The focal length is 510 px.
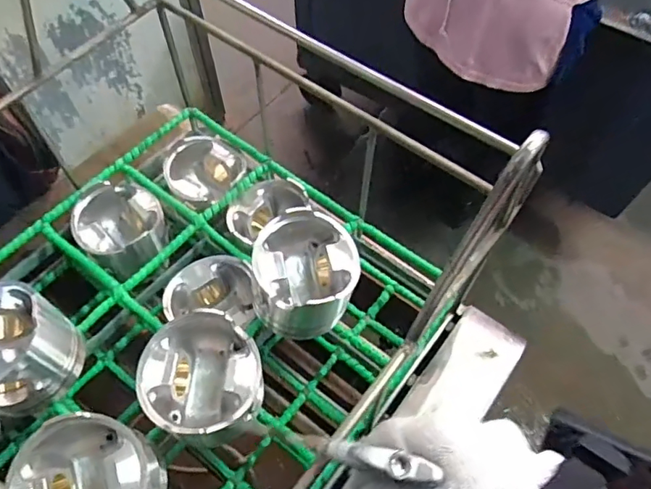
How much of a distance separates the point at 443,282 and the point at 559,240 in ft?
4.286

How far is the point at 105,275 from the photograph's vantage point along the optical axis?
603 mm

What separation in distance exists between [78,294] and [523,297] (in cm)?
116.5

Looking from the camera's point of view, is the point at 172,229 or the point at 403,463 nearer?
the point at 403,463

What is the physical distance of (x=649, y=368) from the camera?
4.453ft

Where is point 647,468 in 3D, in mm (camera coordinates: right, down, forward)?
(203, 141, 319)

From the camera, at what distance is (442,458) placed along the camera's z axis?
1.026 feet

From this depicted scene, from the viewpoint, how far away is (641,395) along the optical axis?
4.358ft

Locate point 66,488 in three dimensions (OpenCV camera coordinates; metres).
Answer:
(-0.230, 0.217, 0.449)

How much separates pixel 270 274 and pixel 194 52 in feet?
3.890

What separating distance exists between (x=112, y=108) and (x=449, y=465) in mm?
1313

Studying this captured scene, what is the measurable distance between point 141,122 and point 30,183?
0.191 metres

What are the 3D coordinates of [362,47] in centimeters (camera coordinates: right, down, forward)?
(9.3, -50.1, 130.7)

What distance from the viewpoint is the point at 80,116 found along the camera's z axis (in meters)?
1.277

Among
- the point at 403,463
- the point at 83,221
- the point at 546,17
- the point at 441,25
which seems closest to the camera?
the point at 403,463

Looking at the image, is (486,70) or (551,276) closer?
(486,70)

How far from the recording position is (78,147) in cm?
132.1

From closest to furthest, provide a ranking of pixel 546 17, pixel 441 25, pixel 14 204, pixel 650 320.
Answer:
1. pixel 14 204
2. pixel 546 17
3. pixel 441 25
4. pixel 650 320

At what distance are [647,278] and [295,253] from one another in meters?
1.317

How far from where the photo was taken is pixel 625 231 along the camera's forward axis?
4.986 feet

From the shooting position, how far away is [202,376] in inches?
20.43

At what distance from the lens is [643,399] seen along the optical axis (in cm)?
132.6
